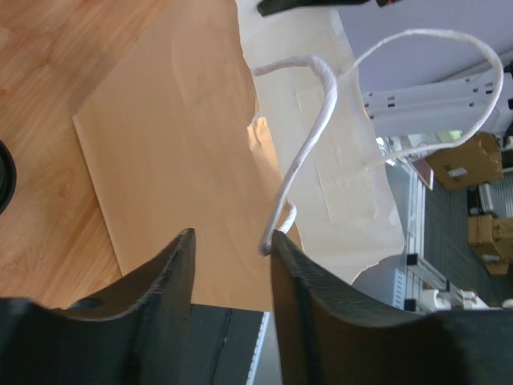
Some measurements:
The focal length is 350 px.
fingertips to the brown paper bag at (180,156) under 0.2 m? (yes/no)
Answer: Yes
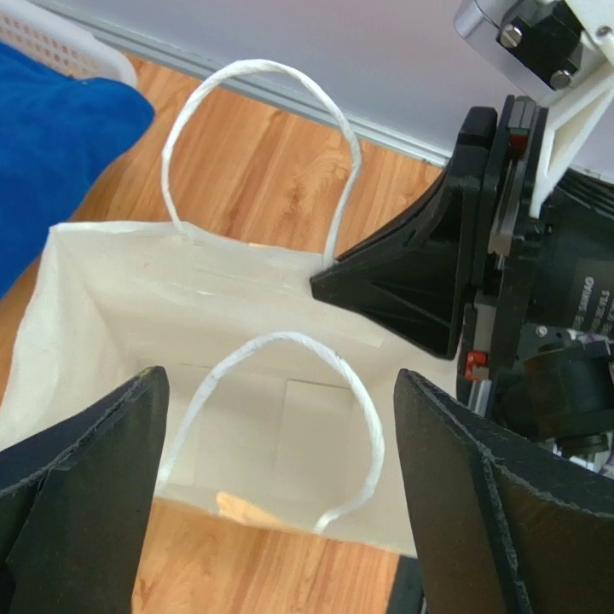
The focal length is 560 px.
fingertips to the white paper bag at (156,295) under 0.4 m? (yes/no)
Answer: Yes
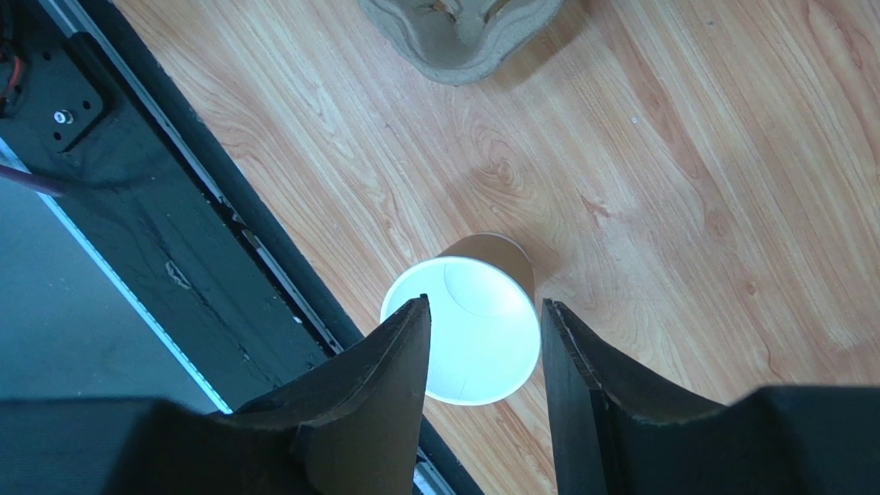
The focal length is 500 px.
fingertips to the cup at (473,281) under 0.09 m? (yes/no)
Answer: No
